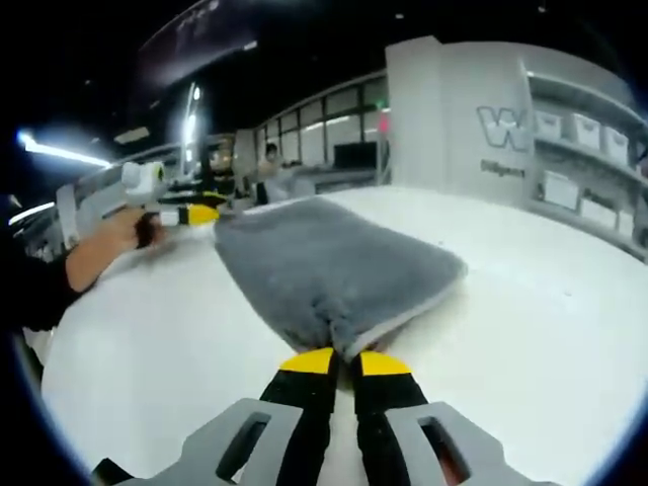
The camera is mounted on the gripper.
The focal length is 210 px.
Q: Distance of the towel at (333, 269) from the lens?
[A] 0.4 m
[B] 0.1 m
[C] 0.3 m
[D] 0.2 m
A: [D]
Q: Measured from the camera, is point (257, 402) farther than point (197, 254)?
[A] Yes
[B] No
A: [B]
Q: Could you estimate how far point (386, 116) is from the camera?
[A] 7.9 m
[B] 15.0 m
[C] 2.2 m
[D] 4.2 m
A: [C]
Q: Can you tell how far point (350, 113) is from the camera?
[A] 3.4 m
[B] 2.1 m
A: [A]
